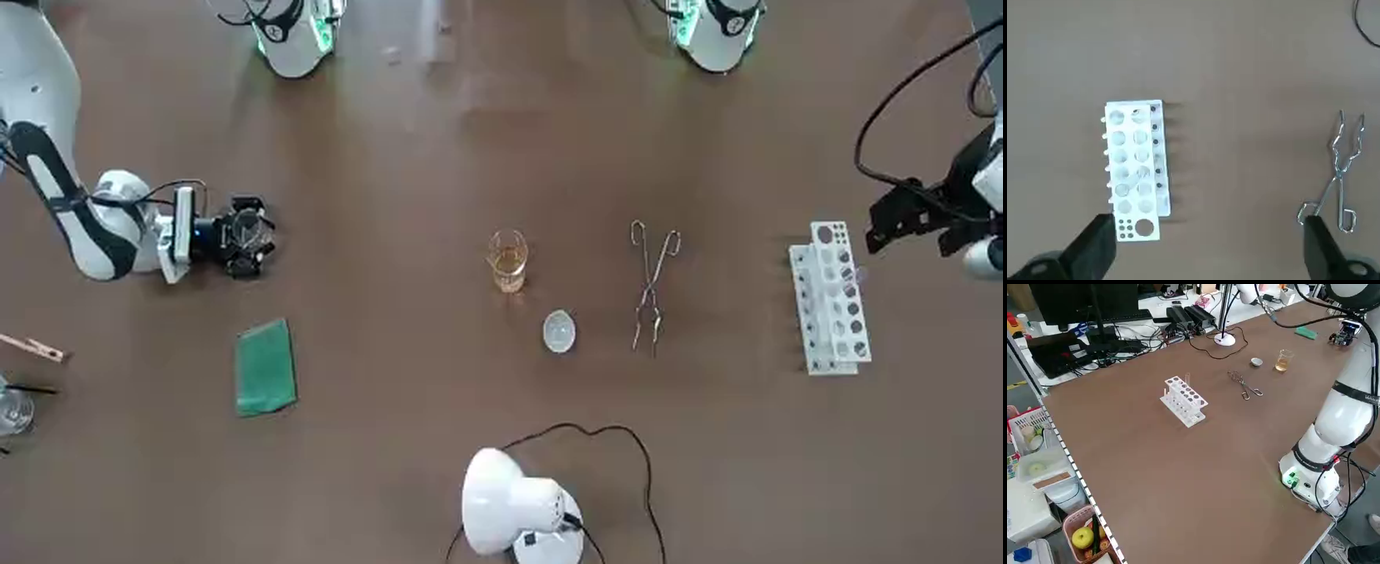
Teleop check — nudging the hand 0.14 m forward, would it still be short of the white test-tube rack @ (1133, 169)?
yes
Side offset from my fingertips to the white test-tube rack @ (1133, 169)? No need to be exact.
left by 0.15 m
